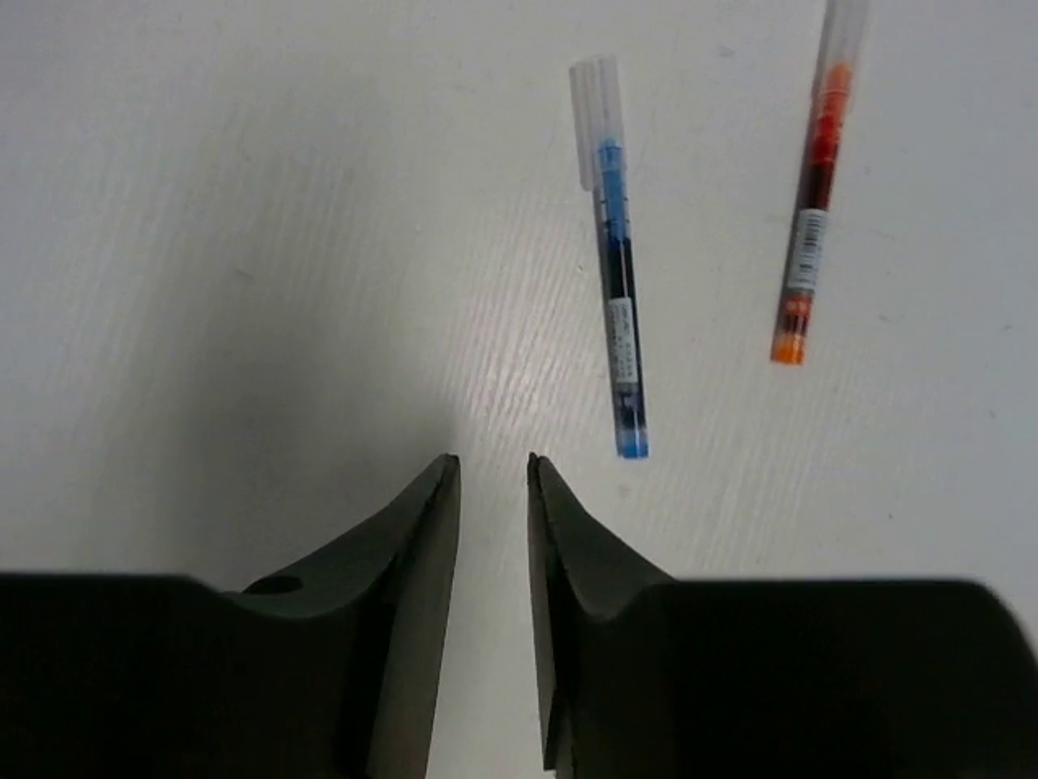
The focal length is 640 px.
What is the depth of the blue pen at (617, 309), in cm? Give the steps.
True span ≈ 14.4 cm
Edges: (592, 59), (632, 458)
Span in pixels = √((632 - 592)² + (458 - 59)²) = 401 px
Depth = focal length × true span / span in pixels = 640 × 14.4 / 401 = 23.0 cm
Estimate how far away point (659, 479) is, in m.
0.240
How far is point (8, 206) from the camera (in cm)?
19.5
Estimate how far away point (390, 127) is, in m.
0.214
